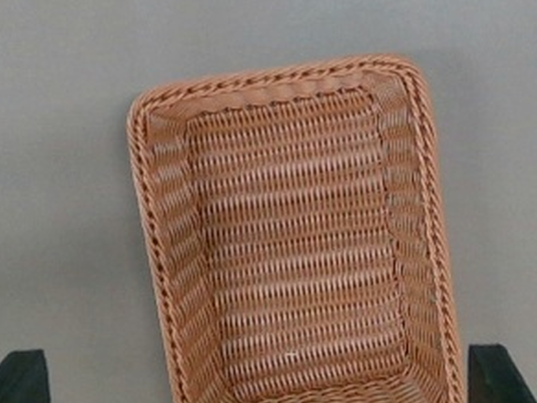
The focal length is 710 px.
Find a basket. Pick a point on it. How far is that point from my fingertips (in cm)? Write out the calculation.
Where the fingertips would meet: pixel (259, 359), depth: about 16.4 cm
Basket: pixel (287, 188), depth: about 62.3 cm
Forward = object depth - fingertip depth = 62.3 - 16.4 = 45.9 cm
Right of the fingertips: about -0.5 cm
Down from the fingertips: about 1.7 cm
Straight-line distance = sqrt(forward^2 + right^2 + down^2) = sqrt(45.9^2 + (-0.5)^2 + 1.7^2) = 45.9 cm
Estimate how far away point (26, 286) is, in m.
0.633
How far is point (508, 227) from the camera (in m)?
0.636
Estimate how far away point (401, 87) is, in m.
0.581
